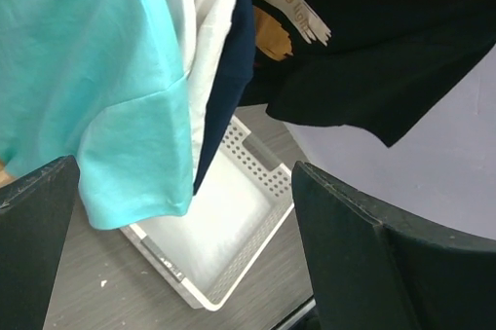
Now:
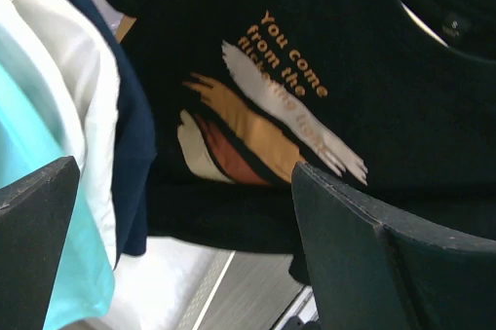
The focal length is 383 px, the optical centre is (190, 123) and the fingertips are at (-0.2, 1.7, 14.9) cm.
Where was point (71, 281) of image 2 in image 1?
[161, 176]
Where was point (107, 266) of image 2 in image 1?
[191, 175]
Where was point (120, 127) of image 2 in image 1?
[227, 41]
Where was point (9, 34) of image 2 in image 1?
out of view
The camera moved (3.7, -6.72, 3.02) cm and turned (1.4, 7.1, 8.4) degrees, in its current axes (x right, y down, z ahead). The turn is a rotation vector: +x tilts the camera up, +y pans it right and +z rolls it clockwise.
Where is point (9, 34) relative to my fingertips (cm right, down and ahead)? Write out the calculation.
Match in image 1: out of view, so can't triangulate
Depth by eye ≈ 24.1 cm
Right of the camera = (x - centre x) × depth / focal length = (9 - 190) × 24.1 / 383 = -11.4 cm
Down from the camera = (y - centre y) × depth / focal length = (34 - 123) × 24.1 / 383 = -5.6 cm
Offset = (right, down, depth) - fingertips = (-11.4, -5.6, 24.1) - (-0.2, 1.7, 14.9) = (-11.2, -7.3, 9.2) cm
Between the fingers? no
